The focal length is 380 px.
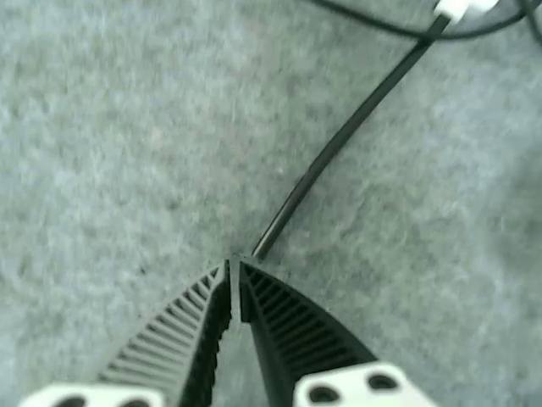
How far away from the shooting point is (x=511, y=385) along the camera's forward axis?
0.17 m

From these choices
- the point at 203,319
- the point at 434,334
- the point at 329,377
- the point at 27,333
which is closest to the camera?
the point at 329,377

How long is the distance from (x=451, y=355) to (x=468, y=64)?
0.428 ft

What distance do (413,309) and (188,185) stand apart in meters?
0.11

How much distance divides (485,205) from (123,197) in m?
0.16

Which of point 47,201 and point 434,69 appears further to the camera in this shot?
point 434,69

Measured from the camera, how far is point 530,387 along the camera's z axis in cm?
17.5

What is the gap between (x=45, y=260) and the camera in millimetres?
144

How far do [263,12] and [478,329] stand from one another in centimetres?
16.7

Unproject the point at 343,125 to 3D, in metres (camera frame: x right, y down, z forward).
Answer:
(0.031, -0.034, 0.162)

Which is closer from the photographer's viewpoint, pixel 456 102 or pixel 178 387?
pixel 178 387

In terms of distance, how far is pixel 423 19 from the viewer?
172 millimetres

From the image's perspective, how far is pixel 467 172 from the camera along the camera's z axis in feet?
0.57

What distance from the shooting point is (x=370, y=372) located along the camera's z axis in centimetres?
7.4

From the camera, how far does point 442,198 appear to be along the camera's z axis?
0.559ft

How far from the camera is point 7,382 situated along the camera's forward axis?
140 mm

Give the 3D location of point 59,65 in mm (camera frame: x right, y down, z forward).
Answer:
(-80, -53, 147)

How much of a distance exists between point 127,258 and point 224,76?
8.2 cm

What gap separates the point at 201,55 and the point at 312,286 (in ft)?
0.34

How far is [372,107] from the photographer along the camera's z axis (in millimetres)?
163

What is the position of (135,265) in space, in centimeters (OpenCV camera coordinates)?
(-5.2, 2.4, 14.9)

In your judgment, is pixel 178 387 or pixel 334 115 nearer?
pixel 178 387

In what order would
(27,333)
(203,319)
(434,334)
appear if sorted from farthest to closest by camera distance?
(434,334) > (27,333) > (203,319)
